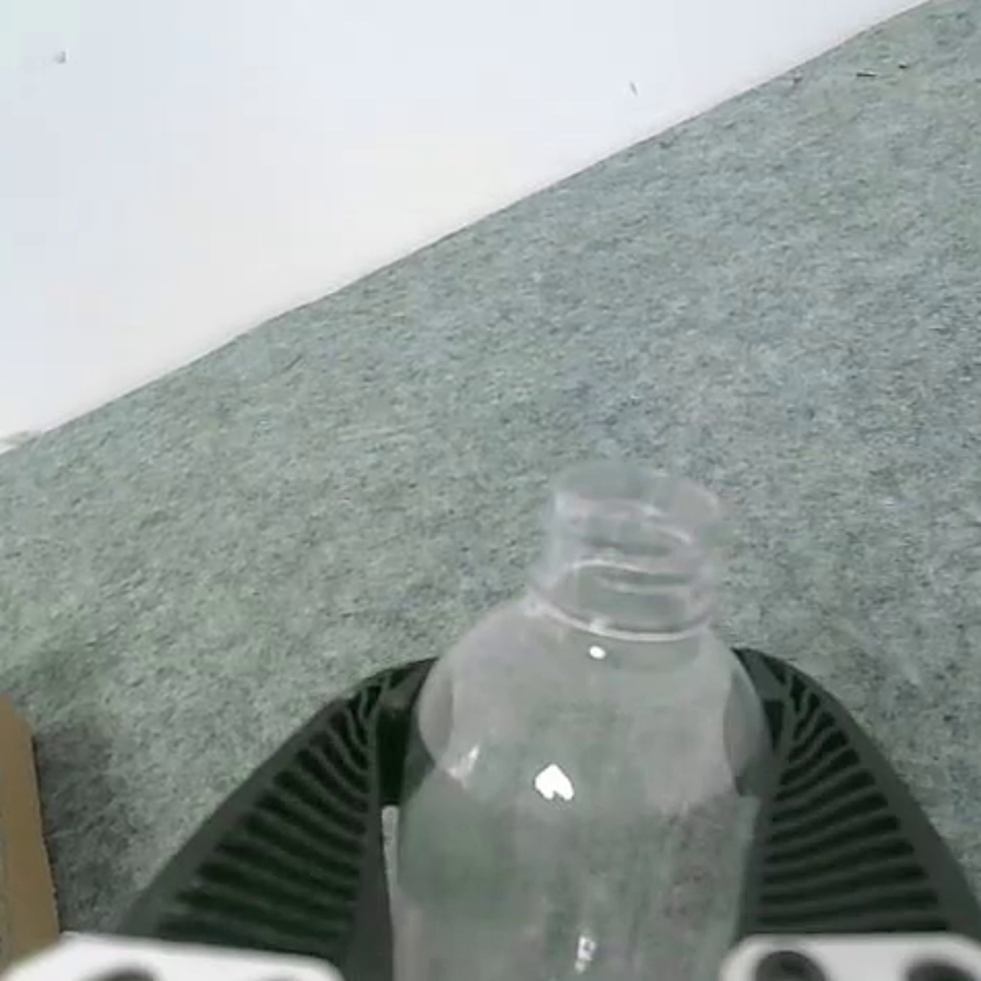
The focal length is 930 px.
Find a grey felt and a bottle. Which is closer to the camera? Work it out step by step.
Grey felt: at (911, 304), depth: about 29.0 cm
Bottle: at (589, 744), depth: about 11.5 cm
Compare the depths: 11.5 < 29.0
Answer: bottle
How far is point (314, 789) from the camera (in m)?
0.098
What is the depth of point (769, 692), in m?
0.118
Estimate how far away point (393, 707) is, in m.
0.116
